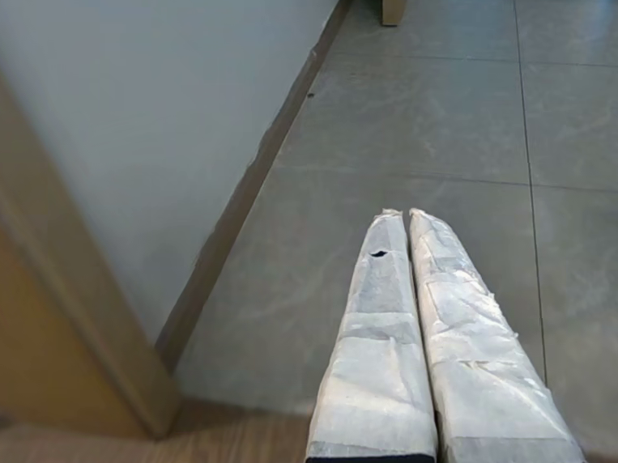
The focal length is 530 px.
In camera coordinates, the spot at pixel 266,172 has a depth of 125.7 cm.
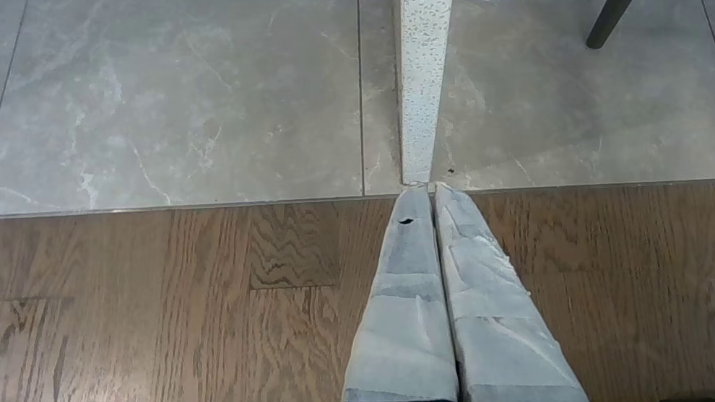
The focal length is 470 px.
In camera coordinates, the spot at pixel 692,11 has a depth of 79.5 cm.
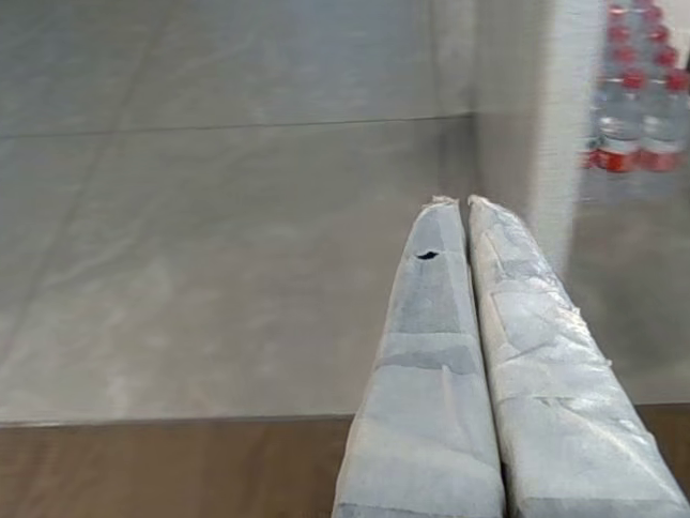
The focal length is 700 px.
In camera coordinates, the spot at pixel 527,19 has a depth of 58.0 cm.
